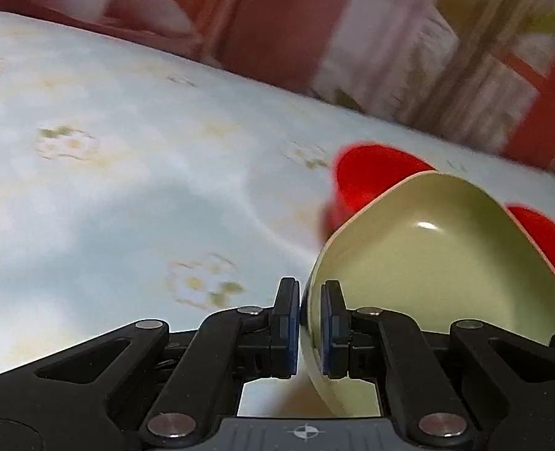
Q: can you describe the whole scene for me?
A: a black two-fingered gripper is at the edge of a pale green dish that's tilted up on its side. red rounded objects, maybe cups or bowls, sit behind it on a light bluish-white cloth with faded flowers. the background is blurry, with reddish and brownish patches along the top.
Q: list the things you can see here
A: black gripper, pale green dish, red rounded objects, flowered tablecloth
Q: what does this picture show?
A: a black gripper has its fingers around the rim of a pale green dish, over a light tablecloth with a flower pattern.
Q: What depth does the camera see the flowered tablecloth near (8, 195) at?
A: Maybe 251 millimetres.
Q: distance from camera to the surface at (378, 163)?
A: Estimated at 325 millimetres.
